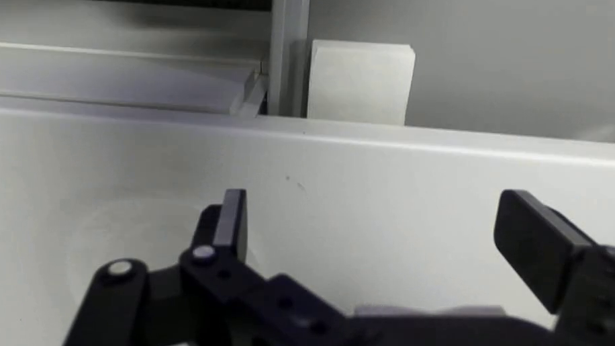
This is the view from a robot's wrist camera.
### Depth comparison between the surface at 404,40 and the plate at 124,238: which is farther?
surface at 404,40

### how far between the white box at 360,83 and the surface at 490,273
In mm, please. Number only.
218

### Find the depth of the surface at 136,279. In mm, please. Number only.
104

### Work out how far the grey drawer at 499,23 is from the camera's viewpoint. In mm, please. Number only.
495

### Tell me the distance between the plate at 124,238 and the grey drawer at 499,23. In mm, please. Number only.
437

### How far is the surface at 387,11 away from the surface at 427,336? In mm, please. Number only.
460

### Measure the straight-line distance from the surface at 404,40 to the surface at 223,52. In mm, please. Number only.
265

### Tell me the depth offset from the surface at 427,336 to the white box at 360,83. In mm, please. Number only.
397

